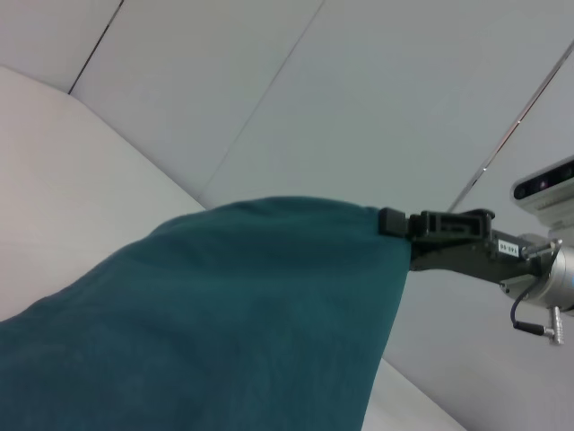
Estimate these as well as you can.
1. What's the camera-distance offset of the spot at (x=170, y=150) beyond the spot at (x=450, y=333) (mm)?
roughly 253 mm
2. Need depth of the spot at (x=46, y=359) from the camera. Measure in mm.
roughly 326 mm
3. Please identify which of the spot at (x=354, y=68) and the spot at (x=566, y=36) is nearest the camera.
the spot at (x=566, y=36)
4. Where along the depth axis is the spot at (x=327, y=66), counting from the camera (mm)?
roughly 938 mm
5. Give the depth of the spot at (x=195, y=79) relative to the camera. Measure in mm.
roughly 1051 mm
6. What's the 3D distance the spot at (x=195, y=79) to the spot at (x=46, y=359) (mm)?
roughly 805 mm
